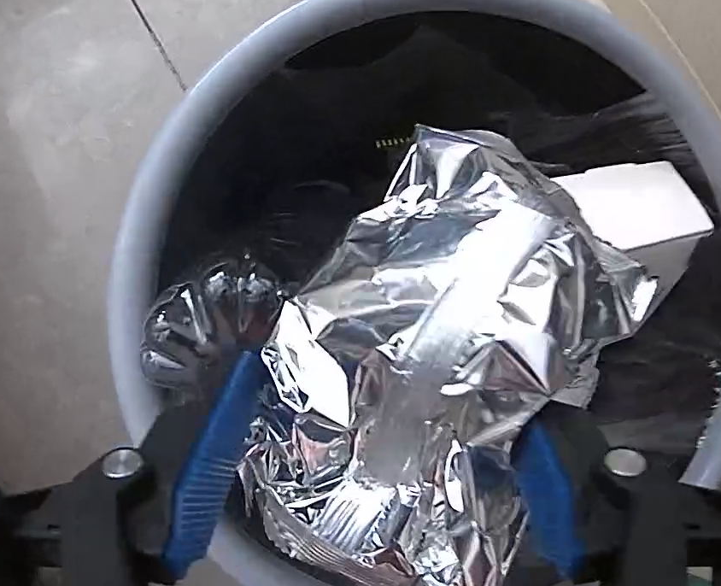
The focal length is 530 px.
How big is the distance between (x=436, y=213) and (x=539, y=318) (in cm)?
3.2

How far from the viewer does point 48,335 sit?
1.202 feet

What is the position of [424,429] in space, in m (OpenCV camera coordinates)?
(0.012, 0.025, 0.095)

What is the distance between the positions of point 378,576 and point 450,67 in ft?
0.574

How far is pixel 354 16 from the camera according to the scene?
0.153 m

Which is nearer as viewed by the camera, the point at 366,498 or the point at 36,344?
the point at 366,498

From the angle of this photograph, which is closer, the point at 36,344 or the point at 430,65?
the point at 430,65

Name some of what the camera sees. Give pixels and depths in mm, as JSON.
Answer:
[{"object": "crumpled silver foil wrapper", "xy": [441, 354], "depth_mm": 92}, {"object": "round grey plastic bin", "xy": [133, 252], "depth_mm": 137}]

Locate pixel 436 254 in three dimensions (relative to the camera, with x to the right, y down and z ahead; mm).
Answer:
(14, -7, 101)

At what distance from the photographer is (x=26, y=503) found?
0.069 meters

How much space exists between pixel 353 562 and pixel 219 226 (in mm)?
112

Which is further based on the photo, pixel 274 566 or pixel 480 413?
pixel 274 566

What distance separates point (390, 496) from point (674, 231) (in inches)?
5.72

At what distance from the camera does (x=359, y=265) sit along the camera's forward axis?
4.30 inches

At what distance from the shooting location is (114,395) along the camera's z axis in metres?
0.373

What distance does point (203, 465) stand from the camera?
0.271 feet

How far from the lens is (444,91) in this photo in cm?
20.2

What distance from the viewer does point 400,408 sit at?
9.6cm
